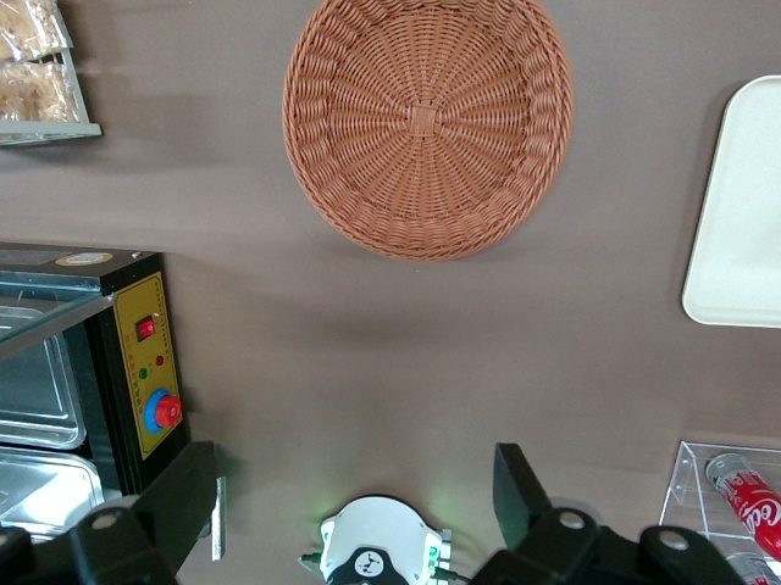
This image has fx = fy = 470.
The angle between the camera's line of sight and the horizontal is 69 deg.
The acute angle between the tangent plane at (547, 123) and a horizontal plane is 59 deg.
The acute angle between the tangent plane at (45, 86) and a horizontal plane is 11 deg.
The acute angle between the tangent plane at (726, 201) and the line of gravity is 89 deg.
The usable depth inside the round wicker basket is 48 mm.
